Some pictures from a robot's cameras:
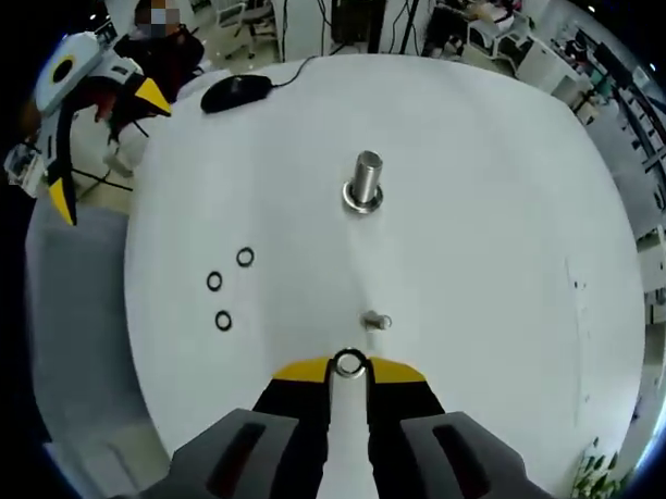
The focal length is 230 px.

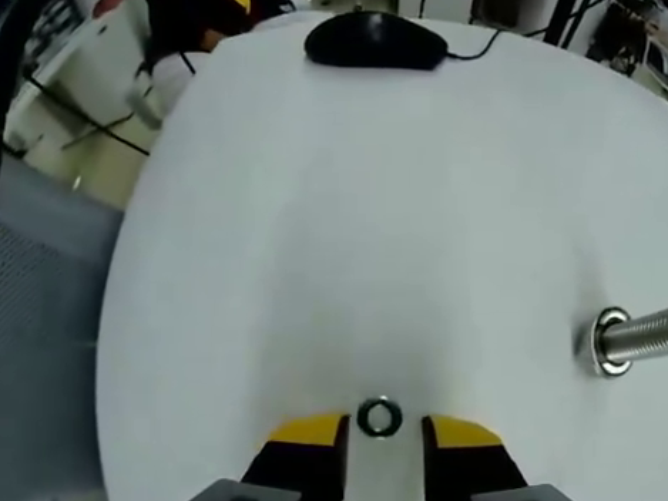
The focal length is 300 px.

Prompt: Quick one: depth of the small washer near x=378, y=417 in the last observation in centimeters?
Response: The camera is 11.3 cm from the small washer near x=378, y=417 in the last observation.

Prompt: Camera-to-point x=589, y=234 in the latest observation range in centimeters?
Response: I'd say 12.9 cm.

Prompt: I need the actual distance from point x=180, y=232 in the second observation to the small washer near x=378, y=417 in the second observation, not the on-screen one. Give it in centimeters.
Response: Looks like 14.6 cm.

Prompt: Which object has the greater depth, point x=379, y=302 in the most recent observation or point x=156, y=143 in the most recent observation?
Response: Point x=156, y=143 in the most recent observation is farther.

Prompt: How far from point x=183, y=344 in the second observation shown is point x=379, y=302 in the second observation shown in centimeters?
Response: Somewhere around 10.3 cm.

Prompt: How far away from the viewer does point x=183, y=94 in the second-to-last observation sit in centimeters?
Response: 31.5 cm or so.

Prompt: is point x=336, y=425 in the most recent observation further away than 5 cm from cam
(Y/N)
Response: Y

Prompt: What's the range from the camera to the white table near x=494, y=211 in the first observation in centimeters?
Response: Its depth is about 21.6 cm.

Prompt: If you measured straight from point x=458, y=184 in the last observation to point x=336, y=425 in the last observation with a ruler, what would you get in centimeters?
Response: My estimate is 13.0 cm.

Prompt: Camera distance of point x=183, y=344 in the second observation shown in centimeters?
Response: Point x=183, y=344 in the second observation shown sits about 13.8 cm away.

